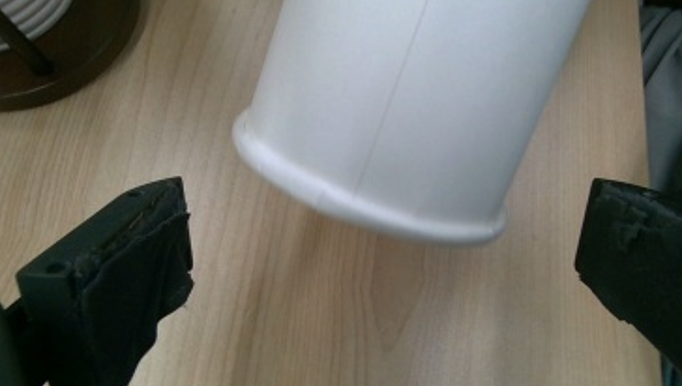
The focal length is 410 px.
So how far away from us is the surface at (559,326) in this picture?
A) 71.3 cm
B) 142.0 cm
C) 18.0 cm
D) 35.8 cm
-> C)
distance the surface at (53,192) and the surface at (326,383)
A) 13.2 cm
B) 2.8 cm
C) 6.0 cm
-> A)
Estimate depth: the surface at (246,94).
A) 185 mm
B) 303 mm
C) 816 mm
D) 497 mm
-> A)
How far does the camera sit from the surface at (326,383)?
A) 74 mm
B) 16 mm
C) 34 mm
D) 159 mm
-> D)
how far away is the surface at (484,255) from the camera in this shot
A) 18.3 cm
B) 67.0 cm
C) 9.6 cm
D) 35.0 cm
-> A)
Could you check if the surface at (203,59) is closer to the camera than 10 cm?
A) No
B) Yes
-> A)
